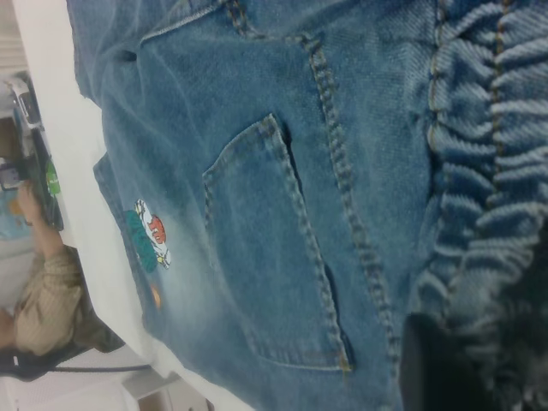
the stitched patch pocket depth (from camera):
267 millimeters.
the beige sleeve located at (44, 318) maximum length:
400 millimeters.
